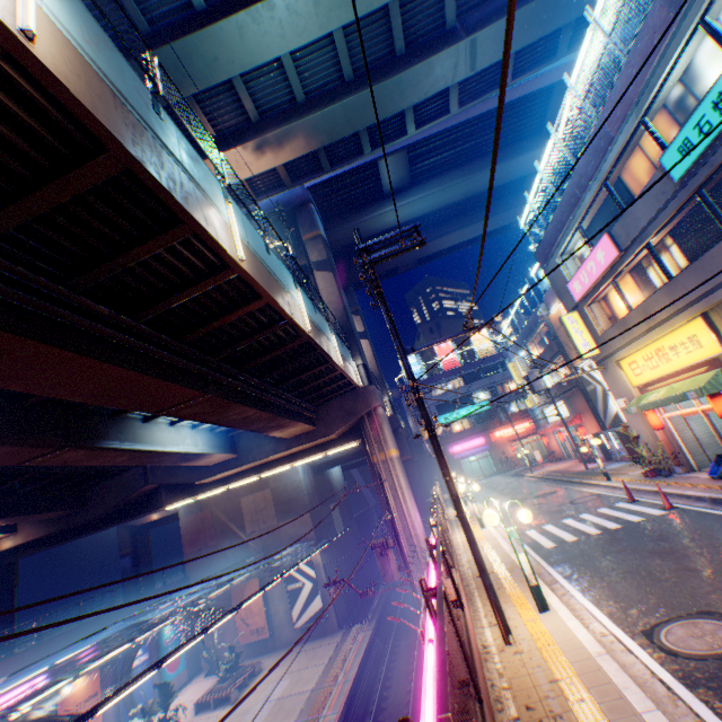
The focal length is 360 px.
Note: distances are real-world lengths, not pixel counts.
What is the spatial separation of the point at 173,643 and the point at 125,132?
35.0 meters

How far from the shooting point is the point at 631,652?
5.86m

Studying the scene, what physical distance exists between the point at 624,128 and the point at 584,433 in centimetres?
2330

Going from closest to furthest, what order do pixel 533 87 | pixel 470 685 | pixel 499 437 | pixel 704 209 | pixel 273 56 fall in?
1. pixel 470 685
2. pixel 704 209
3. pixel 273 56
4. pixel 533 87
5. pixel 499 437

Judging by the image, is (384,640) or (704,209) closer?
(704,209)

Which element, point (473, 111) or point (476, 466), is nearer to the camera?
point (473, 111)

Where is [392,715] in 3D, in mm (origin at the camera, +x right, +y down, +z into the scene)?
(1564, 17890, 18203)

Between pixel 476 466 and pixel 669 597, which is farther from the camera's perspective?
pixel 476 466

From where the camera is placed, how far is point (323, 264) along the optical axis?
2644 cm

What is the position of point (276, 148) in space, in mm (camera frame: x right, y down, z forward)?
(-4962, -12554, 21312)

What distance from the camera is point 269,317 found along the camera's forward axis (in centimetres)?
1234

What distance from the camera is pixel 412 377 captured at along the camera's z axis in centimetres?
857

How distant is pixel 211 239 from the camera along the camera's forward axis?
784cm

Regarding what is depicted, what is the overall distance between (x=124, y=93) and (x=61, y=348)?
4.89m

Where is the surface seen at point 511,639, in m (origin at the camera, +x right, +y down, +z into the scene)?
(2.86, 5.28, 6.86)

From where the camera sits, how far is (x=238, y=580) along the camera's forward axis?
2114 cm

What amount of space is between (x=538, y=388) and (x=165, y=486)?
27.7m

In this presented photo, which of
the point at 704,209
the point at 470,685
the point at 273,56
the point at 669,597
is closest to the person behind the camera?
the point at 470,685

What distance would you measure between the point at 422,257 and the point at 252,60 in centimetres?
2891

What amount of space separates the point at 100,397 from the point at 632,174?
744 inches

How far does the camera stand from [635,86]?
1095cm

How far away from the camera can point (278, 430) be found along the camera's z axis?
20375 millimetres

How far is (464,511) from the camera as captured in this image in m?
7.60
